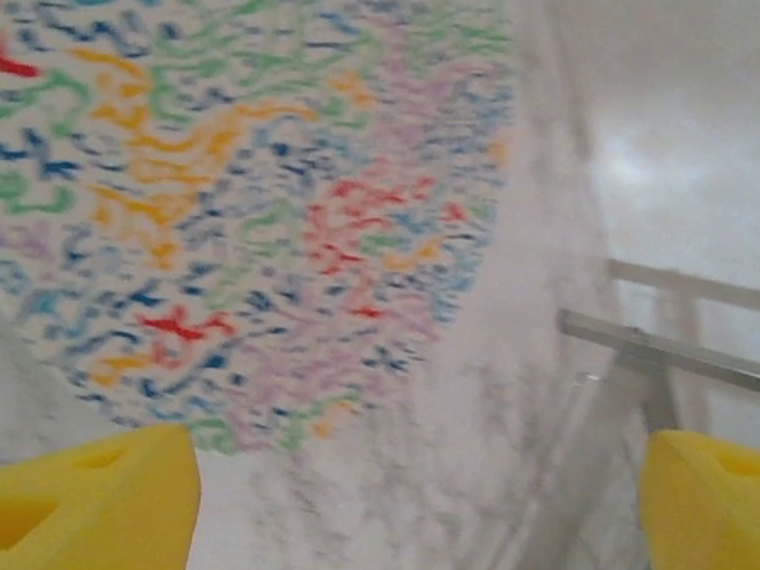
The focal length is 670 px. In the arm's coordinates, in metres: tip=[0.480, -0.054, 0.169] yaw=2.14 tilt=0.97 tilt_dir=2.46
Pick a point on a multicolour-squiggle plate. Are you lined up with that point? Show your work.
Multicolour-squiggle plate: pixel (228, 140)
Where the gripper would land if it went straight down: (17, 293)
Offset right in the image ≈ 0.071 m
Offset up in the image ≈ 0.034 m
Image right, in the arm's axes = (cos(yaw), sin(yaw)) = (cos(2.14), sin(2.14)) = (-0.539, 0.842)
Image up, in the arm's axes = (-sin(yaw), cos(yaw)) = (-0.842, -0.539)
Move = offset right × image right + offset up × image up = 0.071 × (-0.539, 0.842) + 0.034 × (-0.842, -0.539) = (-0.067, 0.041) m
Goal = tip + move = (0.480, -0.054) + (-0.067, 0.041) = (0.413, -0.013) m
Length of the move = √((-0.067)² + 0.041²) = 0.079 m
Lined up (within 0.02 m)? 0.079 ≥ 0.02, so no
